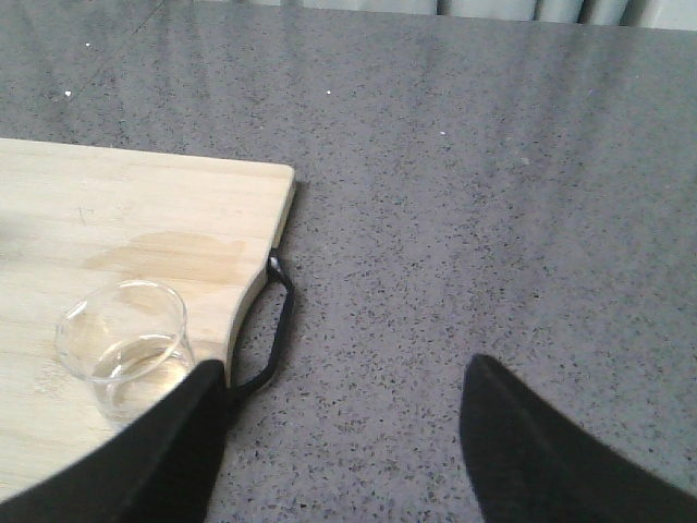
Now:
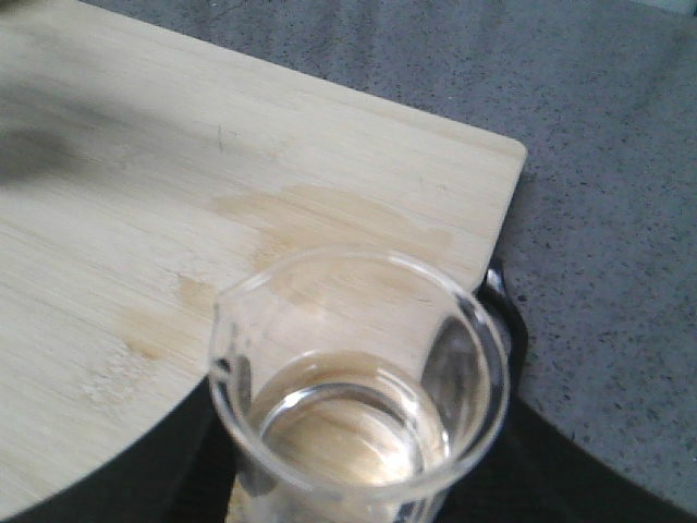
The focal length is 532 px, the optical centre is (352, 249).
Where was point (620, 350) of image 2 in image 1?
[356, 283]
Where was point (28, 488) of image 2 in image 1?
[20, 440]
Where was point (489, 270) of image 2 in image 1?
[270, 258]
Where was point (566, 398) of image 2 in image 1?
[323, 318]
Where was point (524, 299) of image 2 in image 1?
[300, 268]
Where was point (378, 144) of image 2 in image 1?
[193, 192]
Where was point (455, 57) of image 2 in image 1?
[252, 100]
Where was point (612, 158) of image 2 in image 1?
[362, 156]
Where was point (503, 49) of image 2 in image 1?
[288, 84]
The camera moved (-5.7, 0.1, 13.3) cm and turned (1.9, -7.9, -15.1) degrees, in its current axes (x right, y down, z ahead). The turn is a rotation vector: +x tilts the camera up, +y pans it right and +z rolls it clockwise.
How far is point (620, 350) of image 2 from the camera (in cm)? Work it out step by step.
In image 1: (356, 283)
Lens distortion: small
Without the rotation = (356, 283) rotated by (-1.9, 7.9, 15.1) degrees = (418, 311)
Disparity in x = 418 - 620 = -202 px
Pixels from centre = 418 - 352 = 66 px
Depth = (focal length · move right - pixels from centre · move ahead) / disparity = (532 · (-5.7) - 66 · 13.3) / (-202) = (-3032.4 - 877.8) / (-202) = -3910.2 / (-202) = 19.4 cm
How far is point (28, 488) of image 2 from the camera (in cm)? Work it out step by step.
In image 1: (20, 440)
Lens distortion: small
Without the rotation = (20, 440) rotated by (-1.9, 7.9, 15.1) degrees = (75, 366)
Disparity in y = 366 - 488 = -122 px
Pixels from centre = 366 - 249 = 117 px
Depth = (focal length · move down - pixels from centre · move ahead) / disparity = (532 · 0.1 - 117 · 13.3) / (-122) = (53.2 - 1556.1) / (-122) = -1502.9 / (-122) = 12.3 cm
